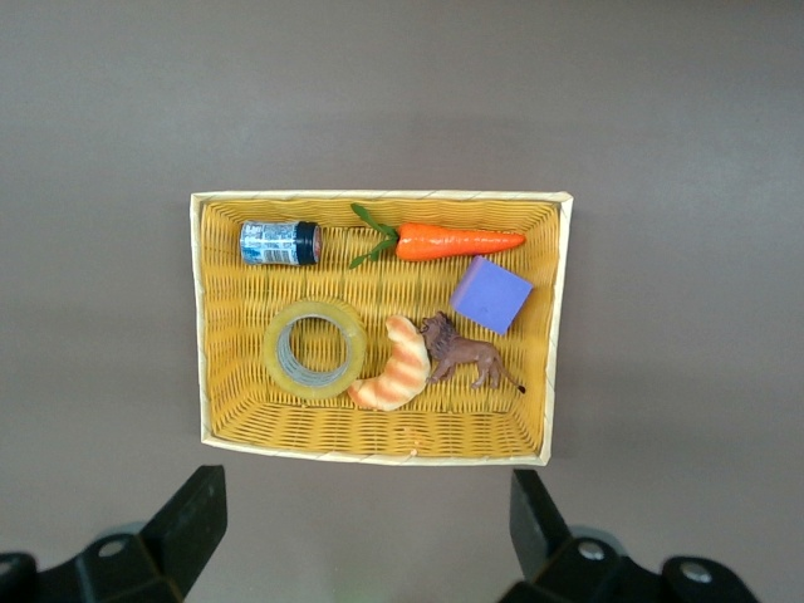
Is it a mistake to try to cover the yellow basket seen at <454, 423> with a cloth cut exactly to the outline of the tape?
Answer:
yes
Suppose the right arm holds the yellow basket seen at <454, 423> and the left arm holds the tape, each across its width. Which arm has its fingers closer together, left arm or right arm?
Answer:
left arm
